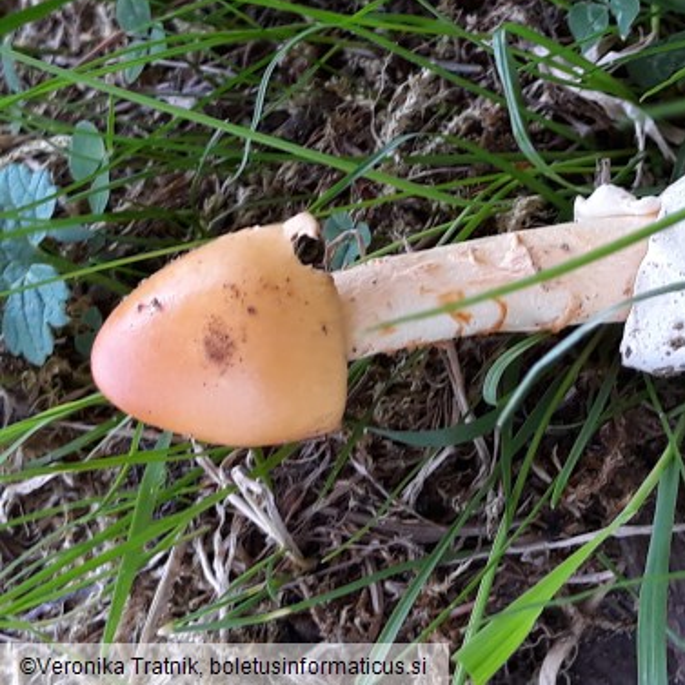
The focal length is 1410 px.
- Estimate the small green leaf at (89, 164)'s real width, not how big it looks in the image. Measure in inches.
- About 0.3 inches across.
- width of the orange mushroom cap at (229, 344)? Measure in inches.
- About 1.6 inches across.
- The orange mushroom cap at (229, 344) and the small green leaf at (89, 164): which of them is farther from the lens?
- The small green leaf is farther.
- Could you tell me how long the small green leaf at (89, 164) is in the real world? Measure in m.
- Approximately 0.020 metres.
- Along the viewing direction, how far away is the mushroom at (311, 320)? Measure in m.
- Estimated at 0.234 metres.
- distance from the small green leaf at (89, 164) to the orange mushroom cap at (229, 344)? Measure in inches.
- roughly 3.6 inches
